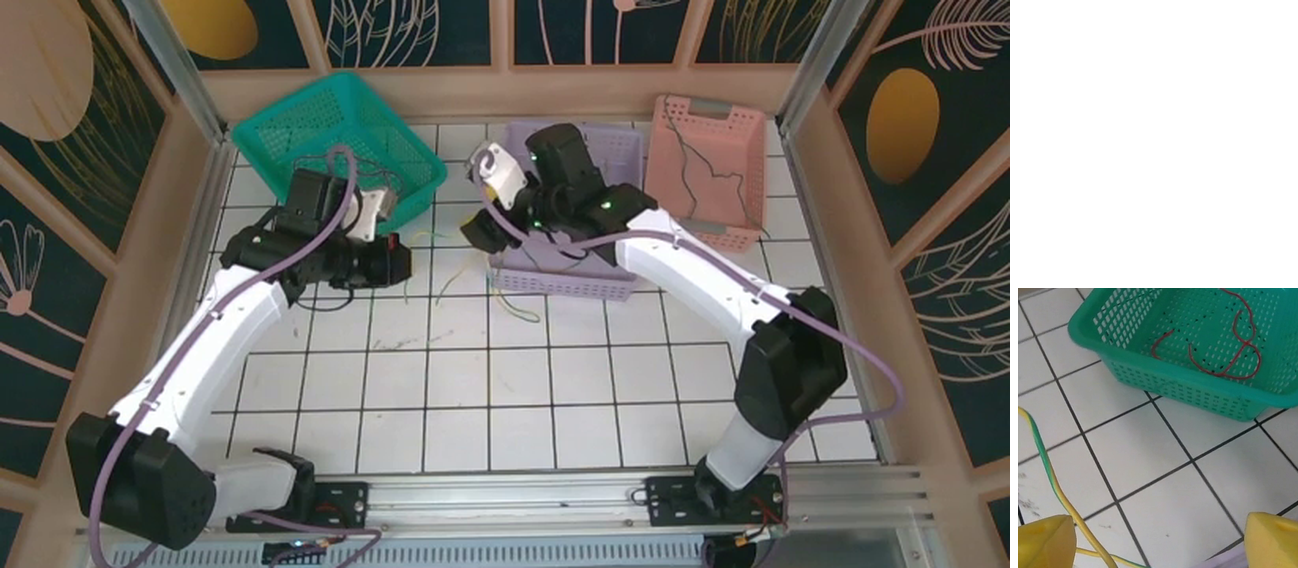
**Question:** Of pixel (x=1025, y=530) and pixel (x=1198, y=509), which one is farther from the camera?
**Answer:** pixel (x=1198, y=509)

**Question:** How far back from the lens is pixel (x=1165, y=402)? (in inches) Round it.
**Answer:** roughly 16 inches

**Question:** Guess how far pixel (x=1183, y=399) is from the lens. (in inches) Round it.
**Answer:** roughly 15 inches

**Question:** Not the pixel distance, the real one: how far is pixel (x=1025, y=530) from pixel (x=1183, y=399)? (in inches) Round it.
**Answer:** roughly 12 inches

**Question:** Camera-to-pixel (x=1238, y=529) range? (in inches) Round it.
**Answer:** roughly 12 inches

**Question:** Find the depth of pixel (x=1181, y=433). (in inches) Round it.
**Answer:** roughly 15 inches

